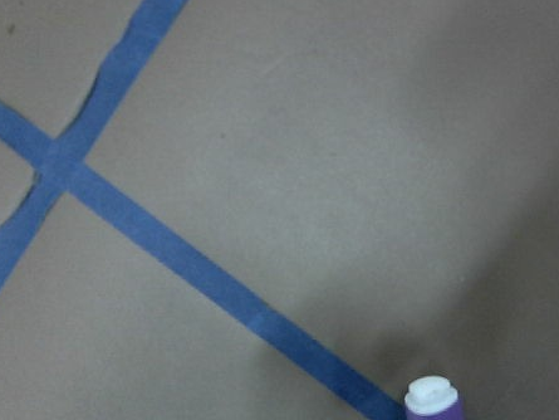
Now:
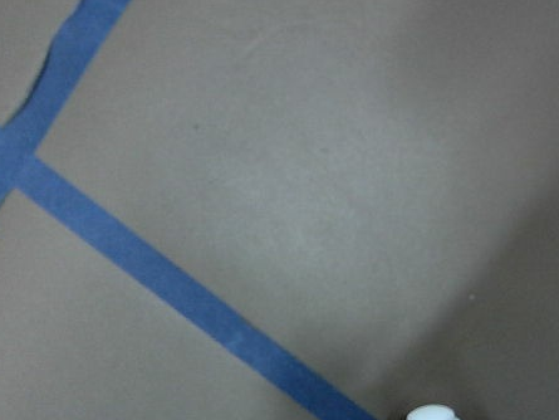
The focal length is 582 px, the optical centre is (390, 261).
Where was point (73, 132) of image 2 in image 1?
[117, 142]
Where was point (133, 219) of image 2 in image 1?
[168, 216]
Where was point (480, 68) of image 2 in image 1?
[463, 83]
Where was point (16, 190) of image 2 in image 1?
[67, 193]
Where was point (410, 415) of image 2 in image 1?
[411, 385]
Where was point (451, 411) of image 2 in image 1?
[447, 381]
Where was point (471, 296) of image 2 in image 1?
[460, 278]
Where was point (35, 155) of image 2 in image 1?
[84, 162]
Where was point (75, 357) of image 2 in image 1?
[116, 339]
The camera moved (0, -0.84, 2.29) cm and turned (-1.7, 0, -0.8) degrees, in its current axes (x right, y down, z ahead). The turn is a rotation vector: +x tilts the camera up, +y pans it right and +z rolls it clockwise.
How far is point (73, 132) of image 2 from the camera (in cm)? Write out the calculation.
In image 1: (117, 142)
Lens distortion: small
Without the rotation = (117, 142) rotated by (1.7, 0, 0.8) degrees = (117, 120)
Parallax in x = 117 - 73 = 44 px
Pixels from centre = 117 - 390 = -273 px
Depth = (focal length × move right - pixels from centre × move ahead) / parallax = (582 × 0 - (-273) × 2.29) / 44 = (0 - (-625.17)) / 44 = 625.17 / 44 = 14.2 cm
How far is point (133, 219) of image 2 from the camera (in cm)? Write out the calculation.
In image 1: (168, 216)
Lens distortion: small
Without the rotation = (168, 216) rotated by (1.7, 0, 0.8) degrees = (168, 195)
Parallax in x = 168 - 133 = 35 px
Pixels from centre = 168 - 390 = -222 px
Depth = (focal length × move right - pixels from centre × move ahead) / parallax = (582 × 0 - (-222) × 2.29) / 35 = (0 - (-508.38)) / 35 = 508.38 / 35 = 14.5 cm
